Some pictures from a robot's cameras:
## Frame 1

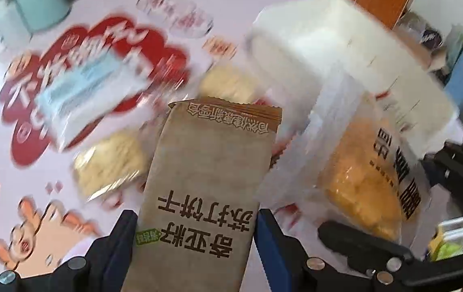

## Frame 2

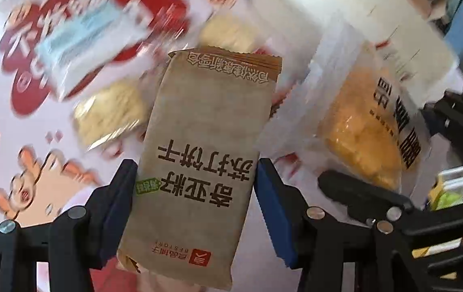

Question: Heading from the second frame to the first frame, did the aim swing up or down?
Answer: up

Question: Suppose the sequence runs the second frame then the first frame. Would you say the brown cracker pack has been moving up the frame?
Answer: no

